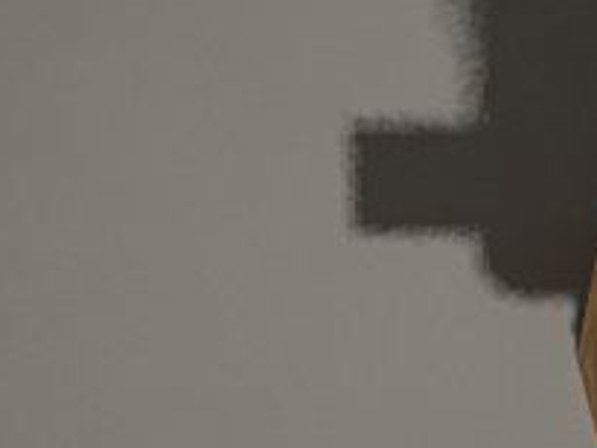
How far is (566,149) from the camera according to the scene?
0.148 meters

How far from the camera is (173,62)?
154mm

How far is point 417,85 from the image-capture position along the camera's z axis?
0.148 metres

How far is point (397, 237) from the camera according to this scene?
0.160 meters
